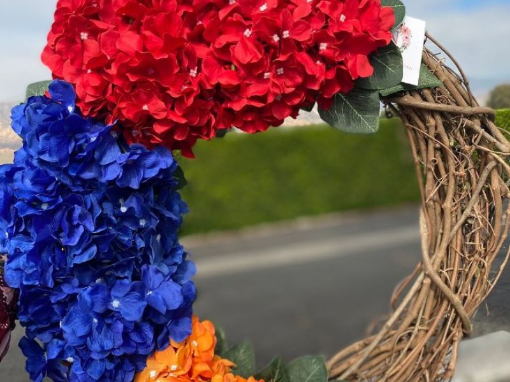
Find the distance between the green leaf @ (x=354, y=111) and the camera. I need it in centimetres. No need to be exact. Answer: 101 cm
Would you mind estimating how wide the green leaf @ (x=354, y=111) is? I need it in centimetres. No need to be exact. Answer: 5 cm
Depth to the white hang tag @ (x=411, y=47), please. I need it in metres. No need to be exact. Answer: 1.01 m
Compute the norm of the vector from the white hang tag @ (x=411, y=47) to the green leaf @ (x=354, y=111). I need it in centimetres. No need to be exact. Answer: 10 cm
